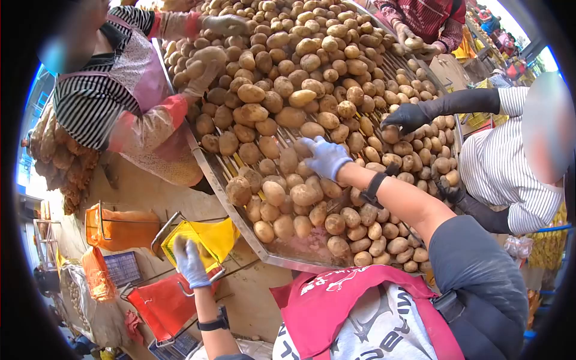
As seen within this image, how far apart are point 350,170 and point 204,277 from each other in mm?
393

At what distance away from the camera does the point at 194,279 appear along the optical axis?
1.013 ft

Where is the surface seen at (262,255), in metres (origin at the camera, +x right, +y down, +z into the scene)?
(-0.095, 0.199, 0.449)

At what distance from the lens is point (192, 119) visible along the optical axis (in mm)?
481

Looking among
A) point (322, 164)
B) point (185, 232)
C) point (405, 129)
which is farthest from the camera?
point (185, 232)

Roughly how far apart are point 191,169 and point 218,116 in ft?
1.247

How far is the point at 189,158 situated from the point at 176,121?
31.4cm

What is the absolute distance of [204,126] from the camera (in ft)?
1.544

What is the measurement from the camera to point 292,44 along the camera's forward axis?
511 mm

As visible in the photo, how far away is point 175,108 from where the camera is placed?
1.266 feet

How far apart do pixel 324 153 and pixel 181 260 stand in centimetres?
41.0

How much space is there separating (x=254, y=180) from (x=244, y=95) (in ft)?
0.748

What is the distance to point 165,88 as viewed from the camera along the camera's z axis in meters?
0.425

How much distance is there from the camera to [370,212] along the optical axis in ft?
1.607

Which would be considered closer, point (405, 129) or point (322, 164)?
point (322, 164)

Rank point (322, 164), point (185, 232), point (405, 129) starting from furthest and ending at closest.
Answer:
point (185, 232), point (405, 129), point (322, 164)

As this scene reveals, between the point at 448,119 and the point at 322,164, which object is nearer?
the point at 322,164

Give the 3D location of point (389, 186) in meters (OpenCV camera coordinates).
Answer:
(0.175, 0.012, 0.327)

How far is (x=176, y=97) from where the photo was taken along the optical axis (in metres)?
0.388

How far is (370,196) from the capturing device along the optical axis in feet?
1.187

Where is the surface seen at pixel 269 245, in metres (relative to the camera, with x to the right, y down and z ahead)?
(-0.083, 0.185, 0.497)

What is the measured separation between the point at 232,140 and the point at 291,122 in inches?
6.84
